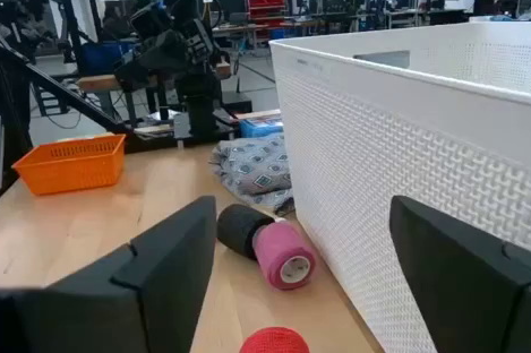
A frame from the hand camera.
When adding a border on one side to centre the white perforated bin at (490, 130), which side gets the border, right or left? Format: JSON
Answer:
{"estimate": "right"}
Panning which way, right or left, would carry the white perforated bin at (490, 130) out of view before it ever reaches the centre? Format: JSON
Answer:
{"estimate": "left"}
